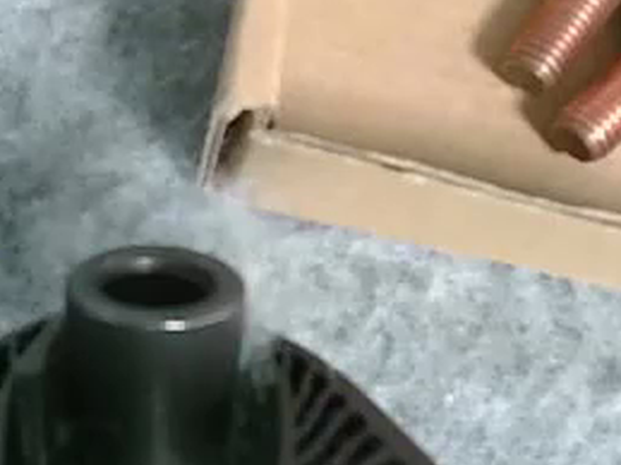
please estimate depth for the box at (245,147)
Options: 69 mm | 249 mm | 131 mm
131 mm
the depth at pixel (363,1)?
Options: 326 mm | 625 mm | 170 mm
170 mm
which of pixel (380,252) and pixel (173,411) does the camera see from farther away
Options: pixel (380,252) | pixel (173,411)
pixel (380,252)
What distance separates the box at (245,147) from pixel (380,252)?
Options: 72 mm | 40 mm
40 mm
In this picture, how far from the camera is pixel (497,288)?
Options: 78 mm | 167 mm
167 mm
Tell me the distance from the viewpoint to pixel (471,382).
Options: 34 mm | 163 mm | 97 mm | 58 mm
163 mm
